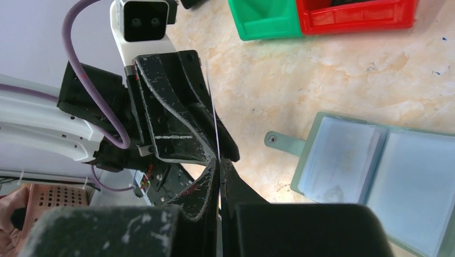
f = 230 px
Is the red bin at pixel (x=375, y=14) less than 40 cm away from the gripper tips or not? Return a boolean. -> True
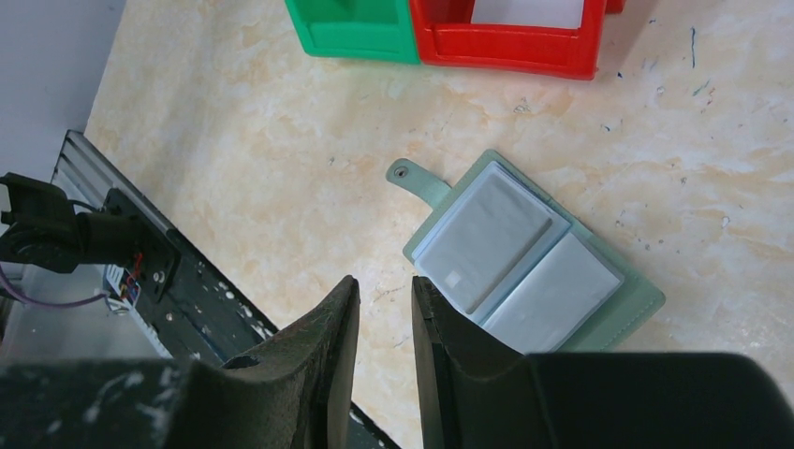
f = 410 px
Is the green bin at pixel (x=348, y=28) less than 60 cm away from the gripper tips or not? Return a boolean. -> True
